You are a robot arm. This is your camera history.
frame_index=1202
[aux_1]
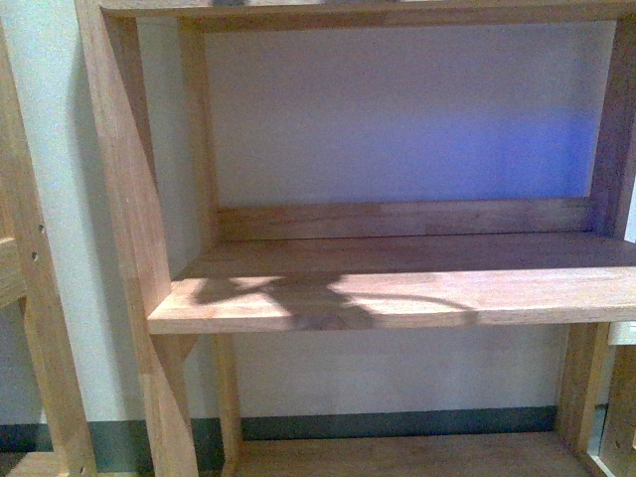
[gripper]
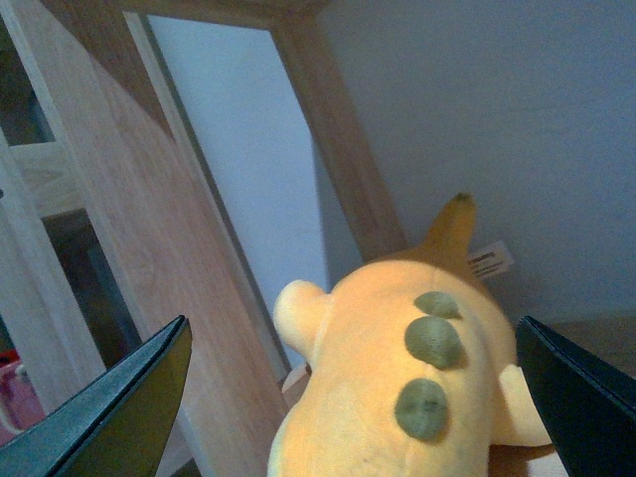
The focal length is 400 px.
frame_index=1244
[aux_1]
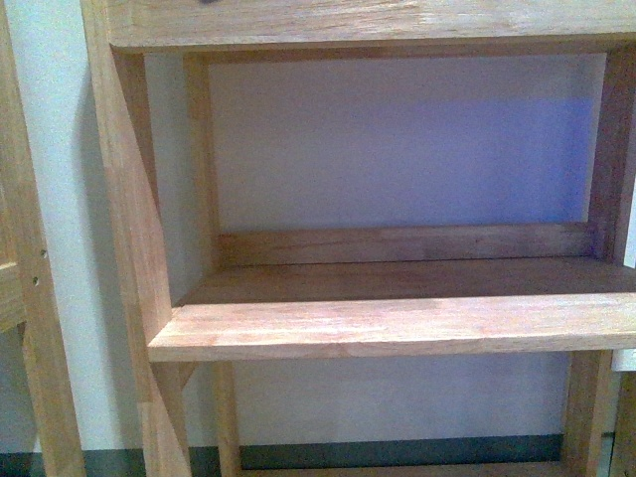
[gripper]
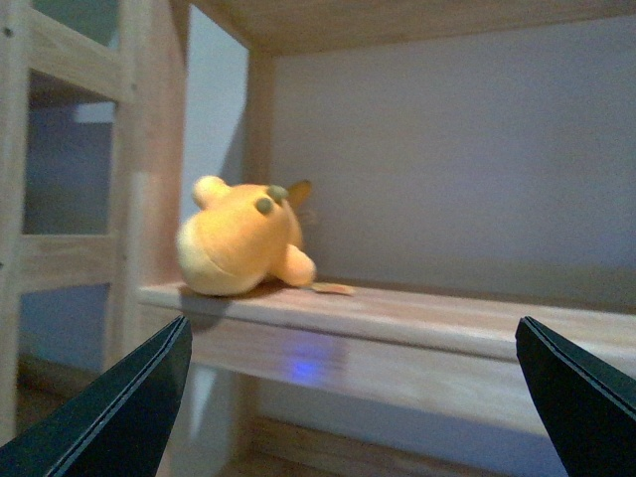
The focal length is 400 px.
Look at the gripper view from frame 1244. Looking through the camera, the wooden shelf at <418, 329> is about 327 mm away.
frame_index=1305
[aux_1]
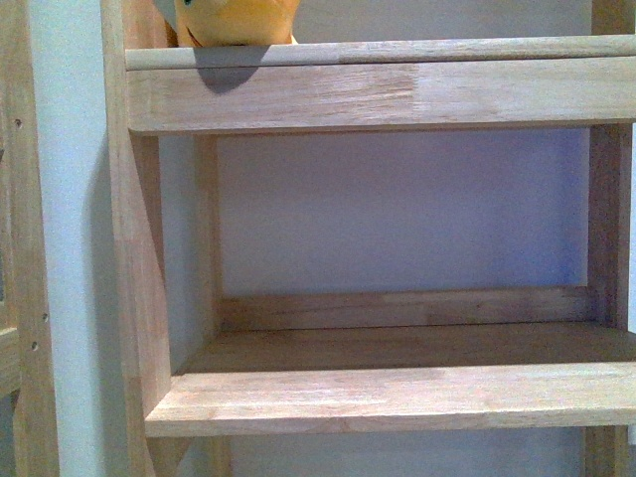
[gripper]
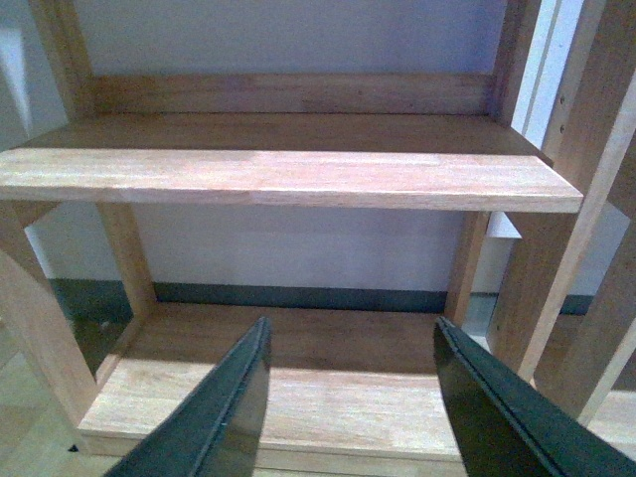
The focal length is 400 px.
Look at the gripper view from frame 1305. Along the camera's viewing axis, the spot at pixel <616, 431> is 616 mm out.
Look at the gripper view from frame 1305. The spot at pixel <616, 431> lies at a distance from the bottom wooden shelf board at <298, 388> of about 509 mm.
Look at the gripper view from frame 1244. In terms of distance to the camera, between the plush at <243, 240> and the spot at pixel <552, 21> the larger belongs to the spot at pixel <552, 21>.
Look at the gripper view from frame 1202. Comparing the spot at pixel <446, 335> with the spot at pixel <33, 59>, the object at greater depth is the spot at pixel <33, 59>.
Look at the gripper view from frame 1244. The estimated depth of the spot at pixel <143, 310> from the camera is 434 mm.
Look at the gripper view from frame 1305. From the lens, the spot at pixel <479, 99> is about 582 mm away.
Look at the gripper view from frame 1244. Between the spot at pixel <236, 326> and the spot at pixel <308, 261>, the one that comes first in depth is the spot at pixel <236, 326>.
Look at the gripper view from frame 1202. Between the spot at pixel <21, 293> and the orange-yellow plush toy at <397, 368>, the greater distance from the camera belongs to the spot at pixel <21, 293>.
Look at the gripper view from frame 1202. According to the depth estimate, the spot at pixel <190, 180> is 258 mm from the camera.
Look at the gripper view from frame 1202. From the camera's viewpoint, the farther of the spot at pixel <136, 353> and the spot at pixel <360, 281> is the spot at pixel <360, 281>.
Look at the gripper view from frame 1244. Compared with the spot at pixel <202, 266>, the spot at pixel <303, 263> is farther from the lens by 114 mm.
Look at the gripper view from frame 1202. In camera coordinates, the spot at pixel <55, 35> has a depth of 222 mm.
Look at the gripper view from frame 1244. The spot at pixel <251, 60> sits 651 mm from the camera.
